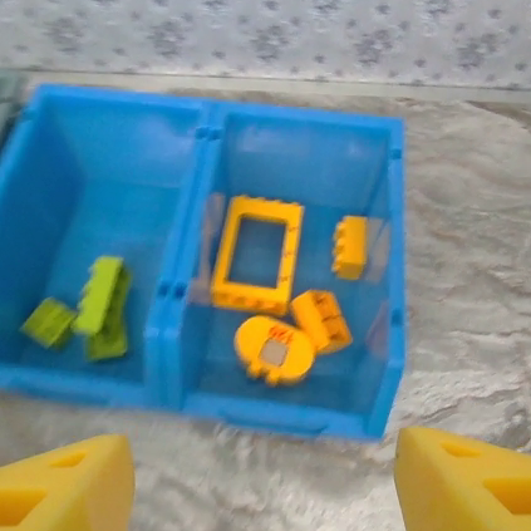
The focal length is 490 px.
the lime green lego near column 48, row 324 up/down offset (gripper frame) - 142 mm down
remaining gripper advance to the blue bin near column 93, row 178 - 411 mm
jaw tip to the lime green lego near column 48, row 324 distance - 355 mm
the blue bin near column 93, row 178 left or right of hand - left
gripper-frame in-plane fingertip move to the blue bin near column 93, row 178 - 164 mm left; 56 mm down
